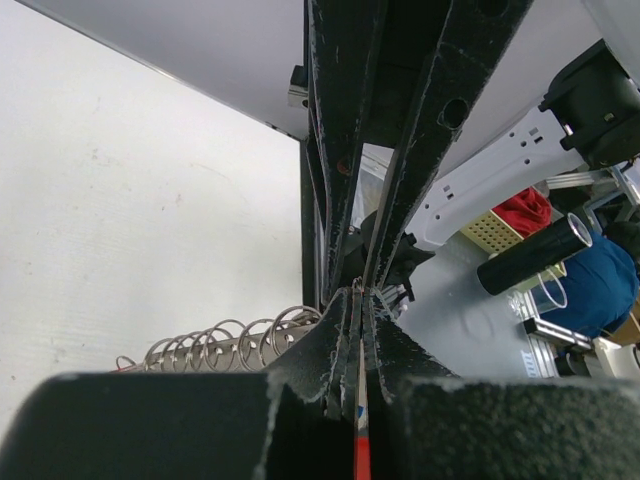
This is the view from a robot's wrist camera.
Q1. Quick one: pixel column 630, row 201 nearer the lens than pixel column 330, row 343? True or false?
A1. False

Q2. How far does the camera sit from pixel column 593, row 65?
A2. 374 mm

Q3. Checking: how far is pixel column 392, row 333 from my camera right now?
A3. 98 mm

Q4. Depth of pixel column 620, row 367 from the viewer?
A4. 925 mm

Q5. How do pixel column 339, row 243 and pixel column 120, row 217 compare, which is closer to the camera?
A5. Pixel column 339, row 243

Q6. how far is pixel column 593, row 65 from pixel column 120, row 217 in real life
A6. 489 mm

